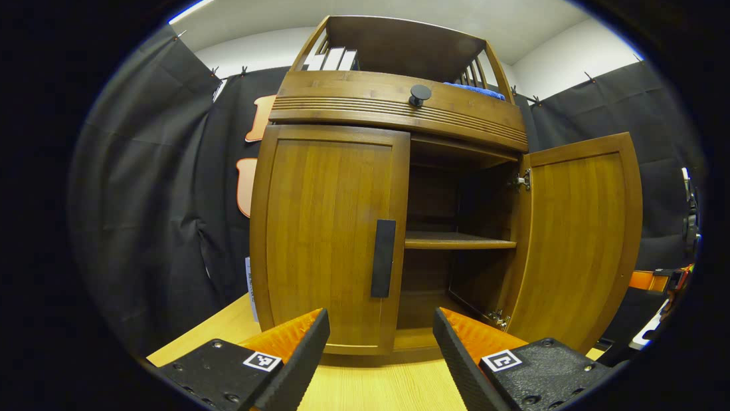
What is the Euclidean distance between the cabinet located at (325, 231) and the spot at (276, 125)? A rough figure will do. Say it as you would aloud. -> twenty-three centimetres
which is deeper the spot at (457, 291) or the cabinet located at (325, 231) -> the spot at (457, 291)
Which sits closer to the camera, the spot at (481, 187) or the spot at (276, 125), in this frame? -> the spot at (276, 125)
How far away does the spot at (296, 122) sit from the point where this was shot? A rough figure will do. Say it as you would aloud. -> thirty-four centimetres
